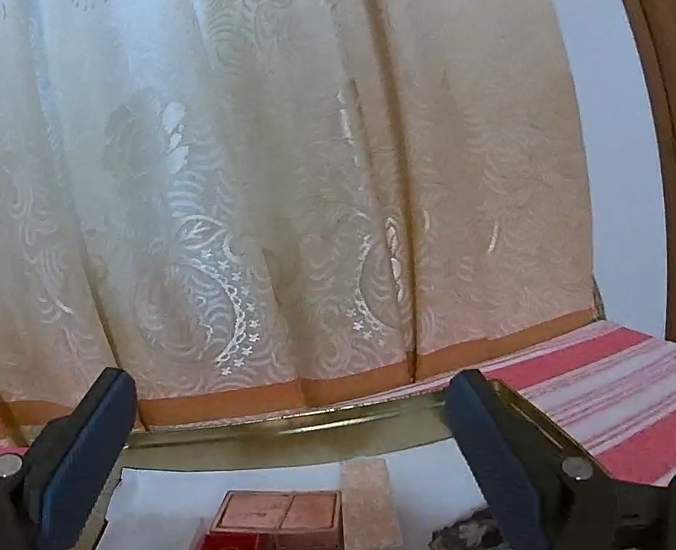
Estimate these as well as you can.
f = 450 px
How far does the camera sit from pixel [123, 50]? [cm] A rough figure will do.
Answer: 30
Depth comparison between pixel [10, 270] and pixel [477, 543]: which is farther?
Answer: pixel [10, 270]
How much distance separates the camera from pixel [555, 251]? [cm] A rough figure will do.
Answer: 44
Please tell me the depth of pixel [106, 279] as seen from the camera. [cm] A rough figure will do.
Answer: 36
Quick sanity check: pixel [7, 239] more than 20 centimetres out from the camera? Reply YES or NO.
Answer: YES.
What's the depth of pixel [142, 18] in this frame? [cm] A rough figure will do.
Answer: 30
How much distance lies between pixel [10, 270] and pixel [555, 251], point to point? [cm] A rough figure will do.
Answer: 54
